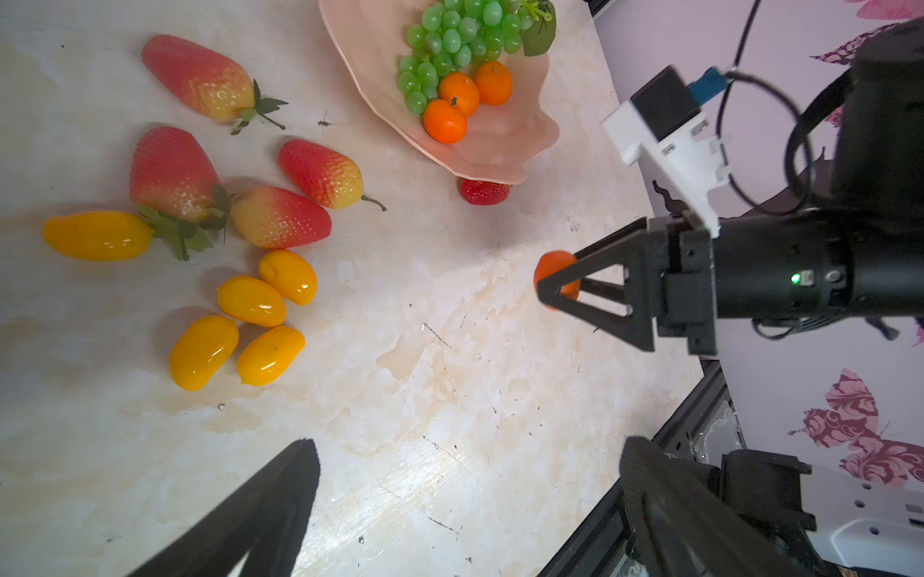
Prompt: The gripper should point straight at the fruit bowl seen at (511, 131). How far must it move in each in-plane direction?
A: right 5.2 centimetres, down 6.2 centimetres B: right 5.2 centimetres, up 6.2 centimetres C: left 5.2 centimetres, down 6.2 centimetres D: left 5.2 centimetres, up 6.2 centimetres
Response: B

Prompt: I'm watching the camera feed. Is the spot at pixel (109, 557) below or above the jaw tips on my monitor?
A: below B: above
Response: A

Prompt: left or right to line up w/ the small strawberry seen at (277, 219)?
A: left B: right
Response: A

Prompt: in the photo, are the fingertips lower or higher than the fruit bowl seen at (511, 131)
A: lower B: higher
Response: A

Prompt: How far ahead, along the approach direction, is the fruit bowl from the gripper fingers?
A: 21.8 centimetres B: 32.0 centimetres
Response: B

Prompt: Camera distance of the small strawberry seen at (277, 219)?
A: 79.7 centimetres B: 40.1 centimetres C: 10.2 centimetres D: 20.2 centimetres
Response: D

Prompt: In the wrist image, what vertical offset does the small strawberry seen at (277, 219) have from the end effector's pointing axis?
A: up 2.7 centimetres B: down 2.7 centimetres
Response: A

